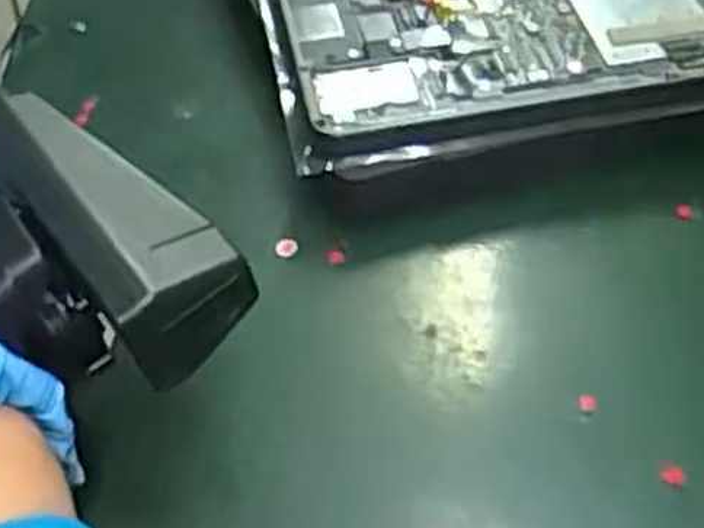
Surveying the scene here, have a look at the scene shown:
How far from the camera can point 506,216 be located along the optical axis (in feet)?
0.975

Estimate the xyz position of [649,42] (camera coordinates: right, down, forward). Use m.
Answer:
(0.090, -0.067, 0.307)

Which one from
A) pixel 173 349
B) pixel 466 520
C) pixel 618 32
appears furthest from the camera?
pixel 618 32

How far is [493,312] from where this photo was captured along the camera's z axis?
27.9cm

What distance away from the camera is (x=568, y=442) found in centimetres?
25.6

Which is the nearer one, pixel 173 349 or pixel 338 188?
pixel 173 349

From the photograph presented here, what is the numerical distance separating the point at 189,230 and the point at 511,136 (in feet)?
0.378

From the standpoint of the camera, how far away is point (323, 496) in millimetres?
251

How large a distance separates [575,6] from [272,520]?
0.182m

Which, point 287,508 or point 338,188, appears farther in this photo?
point 338,188

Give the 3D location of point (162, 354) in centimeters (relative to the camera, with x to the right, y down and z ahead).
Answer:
(-4.0, 1.9, 22.2)

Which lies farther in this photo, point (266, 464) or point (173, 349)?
point (266, 464)

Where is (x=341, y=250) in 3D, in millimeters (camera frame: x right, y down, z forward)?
(-3, -4, 295)

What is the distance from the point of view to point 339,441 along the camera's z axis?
10.22 inches

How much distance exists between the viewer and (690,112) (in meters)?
0.296

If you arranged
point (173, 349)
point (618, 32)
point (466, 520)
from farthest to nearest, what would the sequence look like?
point (618, 32) > point (466, 520) > point (173, 349)

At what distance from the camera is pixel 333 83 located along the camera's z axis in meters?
0.299

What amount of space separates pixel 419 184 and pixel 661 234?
7.1cm

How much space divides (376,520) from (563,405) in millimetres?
55

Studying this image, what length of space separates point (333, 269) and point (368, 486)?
0.067m

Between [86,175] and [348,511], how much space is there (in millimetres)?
99

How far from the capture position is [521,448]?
0.256m

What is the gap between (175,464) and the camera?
254mm
